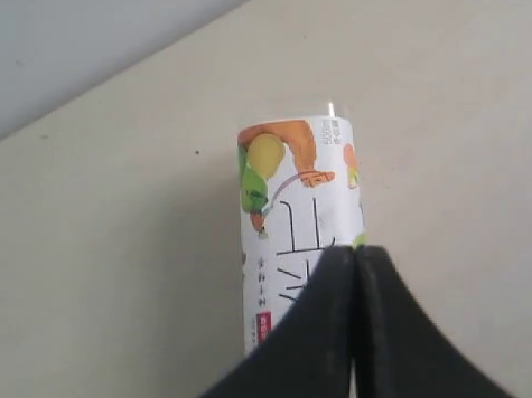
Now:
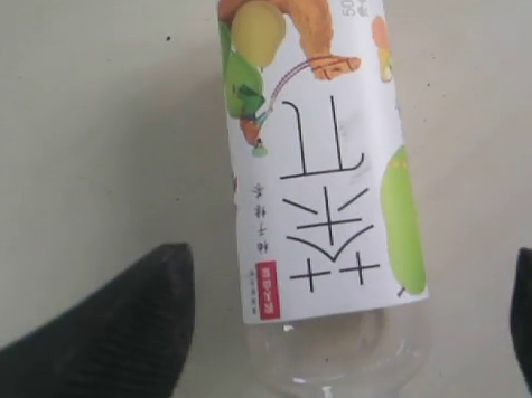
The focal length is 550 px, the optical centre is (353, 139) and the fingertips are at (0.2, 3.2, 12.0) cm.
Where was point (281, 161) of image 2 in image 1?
[277, 242]
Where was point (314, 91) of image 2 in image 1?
[302, 194]
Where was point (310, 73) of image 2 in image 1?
[300, 182]
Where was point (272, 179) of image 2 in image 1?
[271, 254]
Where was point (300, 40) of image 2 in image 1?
[294, 160]
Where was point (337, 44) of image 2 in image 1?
[319, 163]
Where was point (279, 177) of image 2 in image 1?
[276, 253]
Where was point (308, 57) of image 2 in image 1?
[299, 172]
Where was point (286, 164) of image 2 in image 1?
[281, 244]
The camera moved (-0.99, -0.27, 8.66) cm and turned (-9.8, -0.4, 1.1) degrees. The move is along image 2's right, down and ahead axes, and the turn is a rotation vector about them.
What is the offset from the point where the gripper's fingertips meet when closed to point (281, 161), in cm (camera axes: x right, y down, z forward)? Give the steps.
Same point in image 1: (277, 242)
Lens distortion: small
Corrected for the turn = (277, 242) rotated by (9.8, 0.4, -1.1) degrees = (283, 148)
Shift in y = 148 − 161 = -13 px
Pixels from centre = 148 − 139 = 9 px
Depth = (focal length × move down − pixels from centre × move ahead) / shift = (550 × (-0.27) − 9 × 8.66) / (-13) = (-148.5 − 77.94) / (-13) = -226.44 / (-13) = 17.4 cm
Right of the camera = (x − centre x) × depth / focal length = (281 − 353) × 17.4 / 550 = -2.3 cm
Down from the camera = (y − centre y) × depth / focal length = (161 − 139) × 17.4 / 550 = 0.7 cm
From the fingertips = (right, down, depth) − fingertips = (-2.3, 0.7, 17.4) − (0.2, 3.2, 12.0) = (-2.5, -2.5, 5.4) cm
Between the fingers? no
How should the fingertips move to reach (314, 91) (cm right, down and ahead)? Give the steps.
Same point in image 1: (302, 194)
Lens distortion: small
Corrected for the turn = (302, 194) rotated by (9.8, 0.4, -1.1) degrees = (306, 101)
Shift in y = 101 − 91 = 10 px
Pixels from centre = 101 − 139 = -38 px
Depth = (focal length × move down − pixels from centre × move ahead) / shift = (550 × (-0.27) − (-38) × 8.66) / 10 = (-148.5 − (-329.08)) / 10 = 180.58 / 10 = 18.1 cm
Right of the camera = (x − centre x) × depth / focal length = (314 − 353) × 18.1 / 550 = -1.3 cm
Down from the camera = (y − centre y) × depth / focal length = (91 − 139) × 18.1 / 550 = -1.6 cm
From the fingertips = (right, down, depth) − fingertips = (-1.3, -1.6, 18.1) − (0.2, 3.2, 12.0) = (-1.5, -4.8, 6.1) cm
Between the fingers? no
